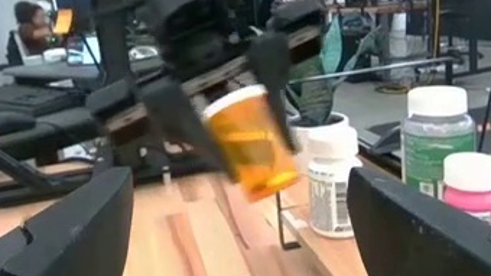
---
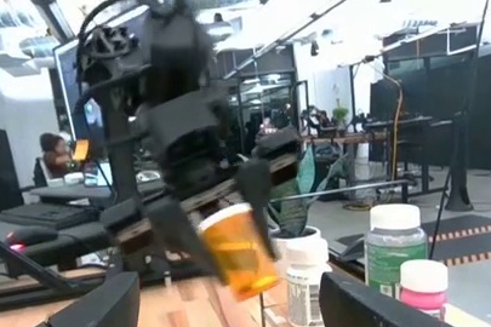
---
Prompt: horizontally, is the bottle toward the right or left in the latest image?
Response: right

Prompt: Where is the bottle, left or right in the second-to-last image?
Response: right

